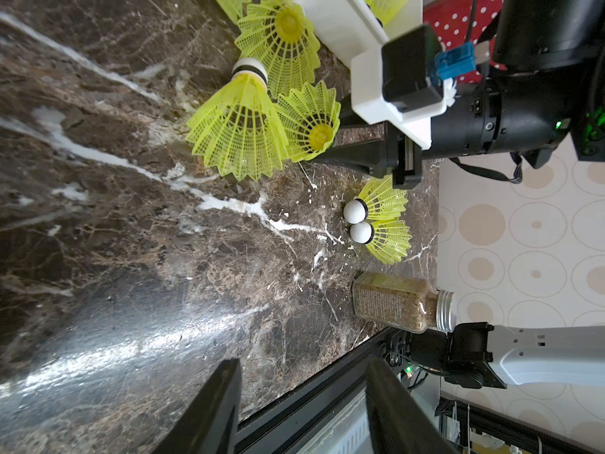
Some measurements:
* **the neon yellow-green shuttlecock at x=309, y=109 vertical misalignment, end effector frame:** Up: 7.5 cm.
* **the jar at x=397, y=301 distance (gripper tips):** 23.5 cm.
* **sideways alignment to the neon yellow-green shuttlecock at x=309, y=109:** Right: 0.6 cm.
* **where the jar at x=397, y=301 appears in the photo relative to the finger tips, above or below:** Above.
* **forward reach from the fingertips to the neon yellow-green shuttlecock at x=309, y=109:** 16.1 cm.
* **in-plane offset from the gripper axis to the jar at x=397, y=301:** Right: 11.3 cm / down: 12.1 cm.
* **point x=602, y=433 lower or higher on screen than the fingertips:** Lower.
